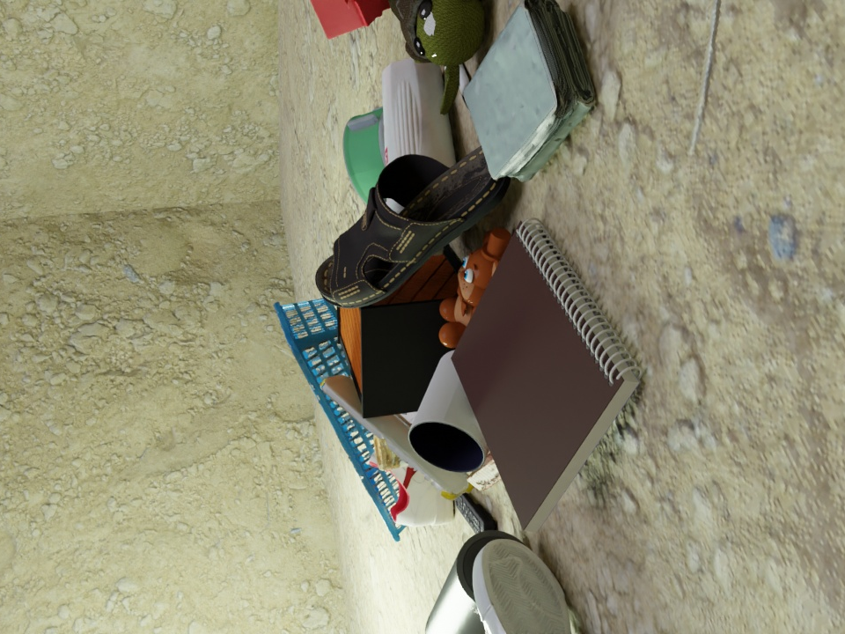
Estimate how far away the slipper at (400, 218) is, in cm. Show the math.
Opposite edges: (317, 287), (481, 148)
Real size across the line of sight ≈ 21.5 cm
Size in pixels = sqrt((481 - 317)^2 + (287 - 148)^2) = 215 px
Focal length ≈ 810 px
Distance = focal length * real size / size in pixels = 810 * 21.5 / 215 = 81.0 cm
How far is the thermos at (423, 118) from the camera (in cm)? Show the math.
Opposite edges: (410, 58), (410, 154)
Real size across the line of sight ≈ 11.1 cm
Size in pixels = 154 - 58 = 96 px
Distance = focal length * real size / size in pixels = 810 * 11.1 / 96 = 93.7 cm
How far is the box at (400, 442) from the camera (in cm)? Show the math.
Opposite edges: (329, 377), (464, 492)
Real size across the line of sight ≈ 21.3 cm
Size in pixels = sqrt((464 - 329)^2 + (492 - 377)^2) = 177 px
Distance = focal length * real size / size in pixels = 810 * 21.3 / 177 = 97.5 cm
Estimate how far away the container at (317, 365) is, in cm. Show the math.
Opposite edges: (309, 300), (393, 539)
Real size across the line of sight ≈ 39.7 cm
Size in pixels = sqrt((393 - 309)^2 + (539 - 300)^2) = 253 px
Distance = focal length * real size / size in pixels = 810 * 39.7 / 253 = 127.1 cm
